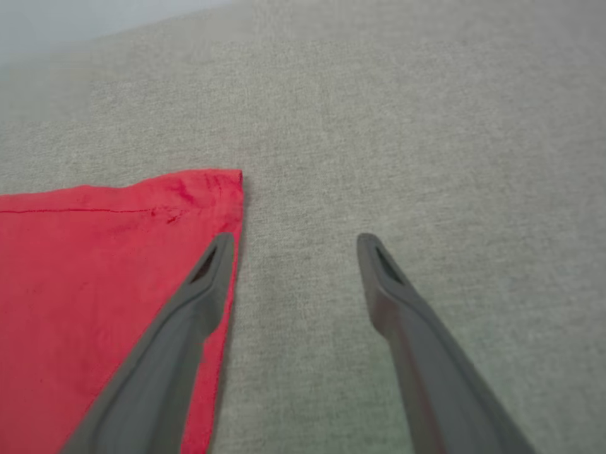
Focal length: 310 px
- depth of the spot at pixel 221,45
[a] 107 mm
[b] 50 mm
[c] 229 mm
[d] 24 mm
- [c] 229 mm
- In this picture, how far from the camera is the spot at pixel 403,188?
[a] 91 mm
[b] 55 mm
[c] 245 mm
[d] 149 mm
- [d] 149 mm
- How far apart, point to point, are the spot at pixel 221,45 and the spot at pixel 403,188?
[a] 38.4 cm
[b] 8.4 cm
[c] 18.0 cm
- [c] 18.0 cm
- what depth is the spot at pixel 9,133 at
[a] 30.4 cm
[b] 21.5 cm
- [b] 21.5 cm
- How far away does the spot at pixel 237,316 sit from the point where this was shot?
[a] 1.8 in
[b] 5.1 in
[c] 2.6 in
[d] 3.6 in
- [b] 5.1 in
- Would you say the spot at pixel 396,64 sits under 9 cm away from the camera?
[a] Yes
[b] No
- [b] No
